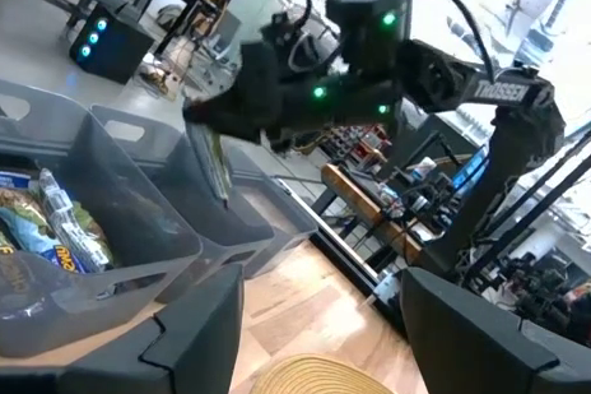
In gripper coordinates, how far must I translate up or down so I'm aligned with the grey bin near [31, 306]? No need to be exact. 7 cm down
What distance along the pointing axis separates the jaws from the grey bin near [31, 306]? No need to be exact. around 10 cm
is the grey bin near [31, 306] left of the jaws yes
